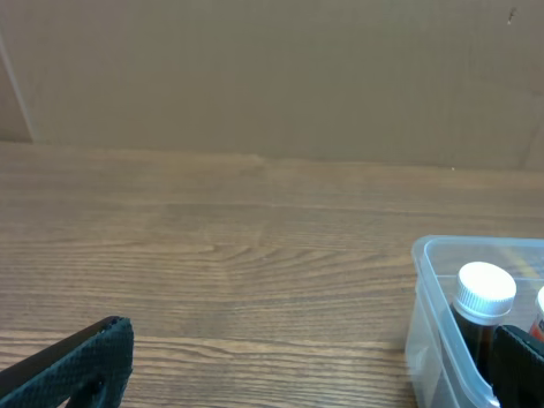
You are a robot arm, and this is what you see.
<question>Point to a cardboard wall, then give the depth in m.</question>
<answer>(285,67), 0.548m</answer>
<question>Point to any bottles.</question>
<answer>(482,300)</answer>
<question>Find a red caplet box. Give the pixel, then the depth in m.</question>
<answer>can't see any red caplet box</answer>
